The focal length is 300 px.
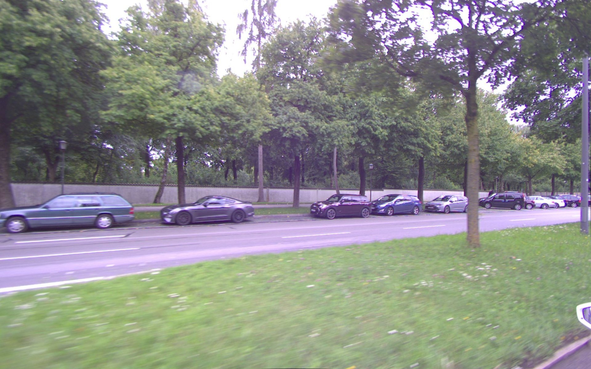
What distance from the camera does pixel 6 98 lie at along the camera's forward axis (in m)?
14.6

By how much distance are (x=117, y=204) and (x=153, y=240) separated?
5.58 meters

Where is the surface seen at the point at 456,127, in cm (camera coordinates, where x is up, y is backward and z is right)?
(478, -2540, 1327)

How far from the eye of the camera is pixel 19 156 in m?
35.7

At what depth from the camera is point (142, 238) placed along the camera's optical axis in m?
9.40

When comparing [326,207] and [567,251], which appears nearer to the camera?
[567,251]

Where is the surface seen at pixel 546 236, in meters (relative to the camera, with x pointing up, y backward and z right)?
(-1.30, -8.31, 6.83)

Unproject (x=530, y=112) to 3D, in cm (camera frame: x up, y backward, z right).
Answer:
(370, -1564, 1202)

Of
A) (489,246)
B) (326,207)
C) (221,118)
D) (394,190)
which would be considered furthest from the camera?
(394,190)

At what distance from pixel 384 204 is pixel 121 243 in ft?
55.7

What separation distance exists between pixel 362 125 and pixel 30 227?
739 inches

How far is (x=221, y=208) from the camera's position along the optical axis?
607 inches

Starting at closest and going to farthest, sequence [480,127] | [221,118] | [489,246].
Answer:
[489,246] → [221,118] → [480,127]

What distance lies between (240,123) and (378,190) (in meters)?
30.9

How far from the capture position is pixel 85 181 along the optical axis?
24589 millimetres

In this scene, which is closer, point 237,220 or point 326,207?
point 237,220

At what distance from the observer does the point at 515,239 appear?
7387mm

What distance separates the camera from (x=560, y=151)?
4484 cm

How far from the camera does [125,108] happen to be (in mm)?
13121

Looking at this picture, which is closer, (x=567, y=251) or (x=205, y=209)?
(x=567, y=251)

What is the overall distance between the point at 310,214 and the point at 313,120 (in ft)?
18.5

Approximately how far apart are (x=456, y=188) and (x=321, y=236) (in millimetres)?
50265

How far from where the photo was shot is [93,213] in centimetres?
1263
